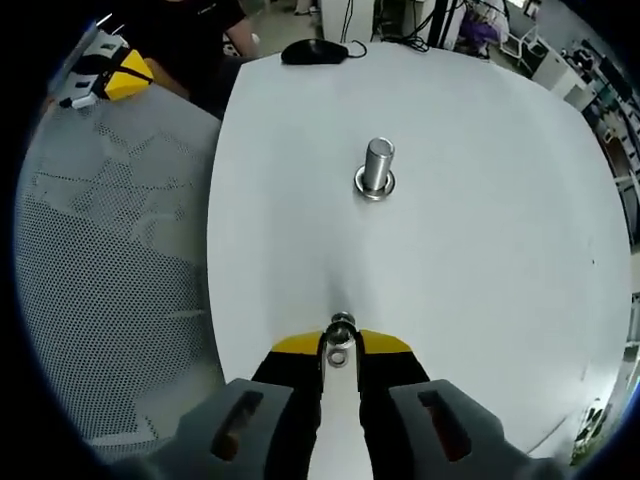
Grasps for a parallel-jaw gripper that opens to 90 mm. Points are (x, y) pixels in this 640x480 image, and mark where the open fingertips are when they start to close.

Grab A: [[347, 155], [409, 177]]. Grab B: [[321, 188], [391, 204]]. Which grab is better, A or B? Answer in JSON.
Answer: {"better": "A", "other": "misses"}

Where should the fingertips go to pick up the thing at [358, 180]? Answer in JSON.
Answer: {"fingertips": [[351, 164], [401, 176]]}

